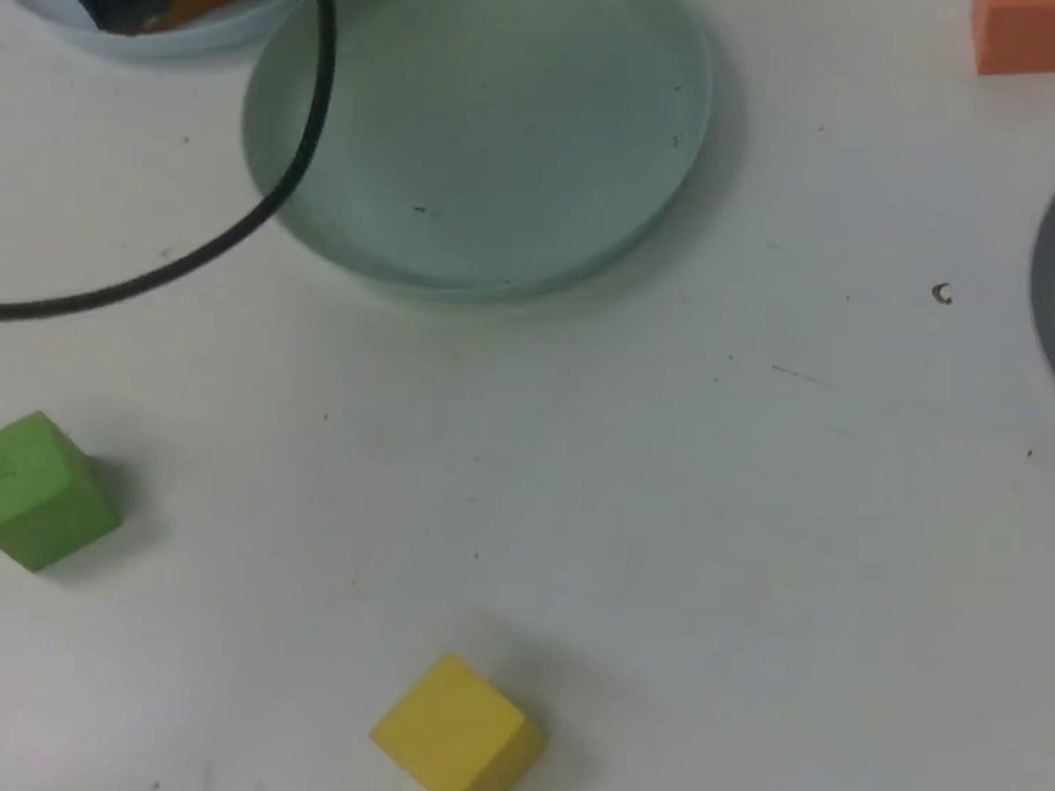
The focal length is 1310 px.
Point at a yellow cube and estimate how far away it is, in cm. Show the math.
Position in the image: (459, 733)
Edges: (409, 690), (515, 784)
Size in pixels = √((515 − 409)² + (784 − 690)²) = 142 px
Physical size ≈ 4.5 cm
Depth = focal length × physical size / size in pixels = 1310 × 4.5 / 142 = 41.5 cm
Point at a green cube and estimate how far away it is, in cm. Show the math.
Position in the image: (33, 490)
Edges: (1, 427), (67, 556)
Size in pixels = √((67 − 1)² + (556 − 427)²) = 145 px
Physical size ≈ 4.9 cm
Depth = focal length × physical size / size in pixels = 1310 × 4.9 / 145 = 44.3 cm
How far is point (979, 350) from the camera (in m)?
0.483
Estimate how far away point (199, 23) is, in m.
0.566
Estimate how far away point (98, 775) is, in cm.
43.2
